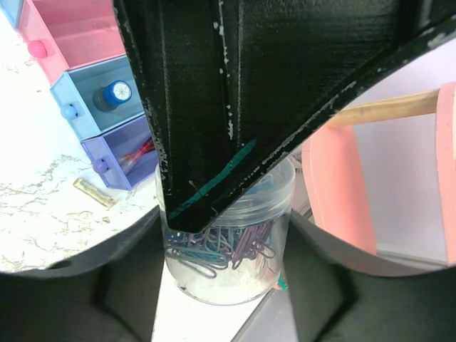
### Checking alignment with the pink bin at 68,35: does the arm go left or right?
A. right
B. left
B

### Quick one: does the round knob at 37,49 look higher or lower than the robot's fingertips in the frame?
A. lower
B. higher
B

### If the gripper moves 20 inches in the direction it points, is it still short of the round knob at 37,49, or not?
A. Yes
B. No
B

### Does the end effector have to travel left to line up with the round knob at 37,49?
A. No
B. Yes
B

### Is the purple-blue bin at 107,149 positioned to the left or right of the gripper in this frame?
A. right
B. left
B

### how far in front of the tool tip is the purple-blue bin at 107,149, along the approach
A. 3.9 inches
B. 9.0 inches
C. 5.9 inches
C

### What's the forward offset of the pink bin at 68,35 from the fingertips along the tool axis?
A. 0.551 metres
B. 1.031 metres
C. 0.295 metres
C

